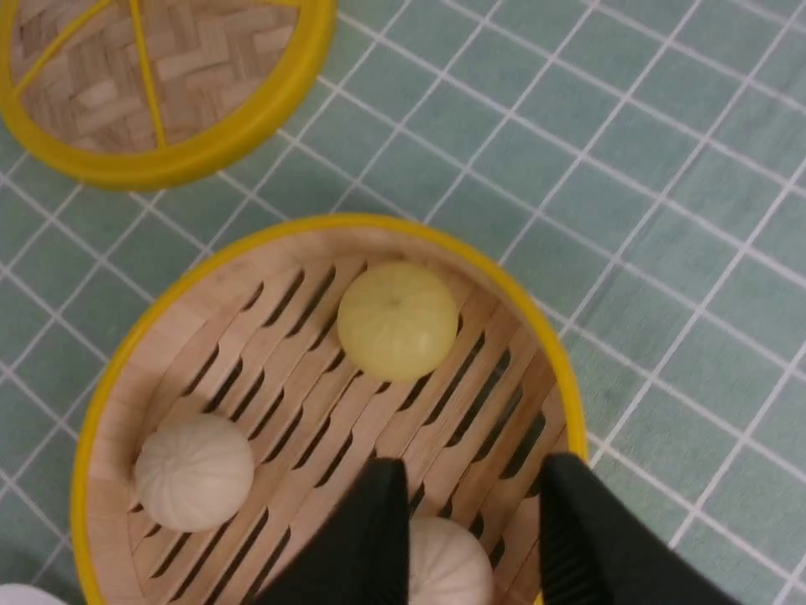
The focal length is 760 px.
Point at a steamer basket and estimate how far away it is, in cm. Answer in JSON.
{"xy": [230, 351], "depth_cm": 38.6}
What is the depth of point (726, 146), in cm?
40.1
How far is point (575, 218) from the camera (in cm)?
40.4
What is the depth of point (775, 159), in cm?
39.3
